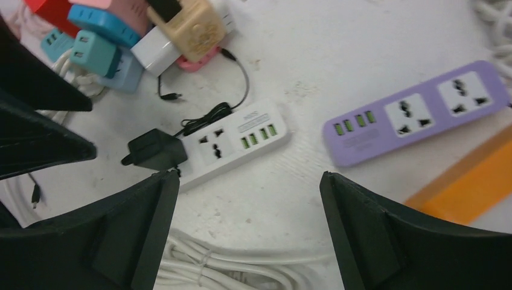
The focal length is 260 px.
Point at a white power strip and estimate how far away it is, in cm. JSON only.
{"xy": [251, 132], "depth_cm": 27.6}
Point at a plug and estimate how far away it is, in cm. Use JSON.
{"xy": [95, 54], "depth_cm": 29.6}
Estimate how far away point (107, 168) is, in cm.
34.0
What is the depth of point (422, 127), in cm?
23.7
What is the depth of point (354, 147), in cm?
25.0
